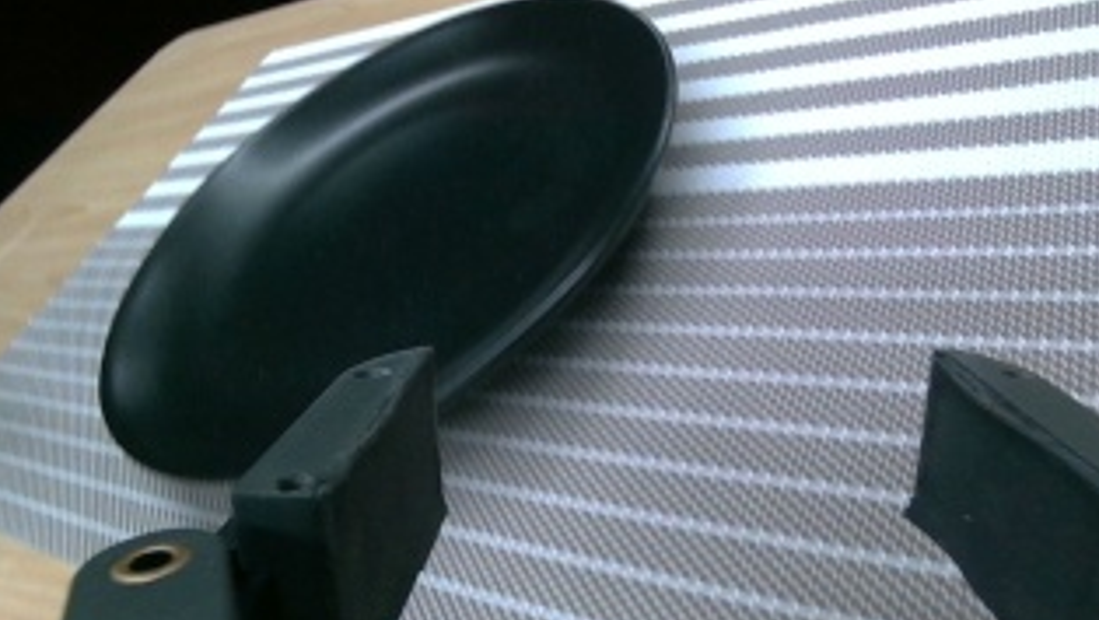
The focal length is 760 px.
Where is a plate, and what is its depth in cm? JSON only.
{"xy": [404, 222], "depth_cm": 26.8}
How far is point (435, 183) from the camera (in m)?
0.274
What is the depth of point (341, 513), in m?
0.070
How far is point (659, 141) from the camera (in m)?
0.199
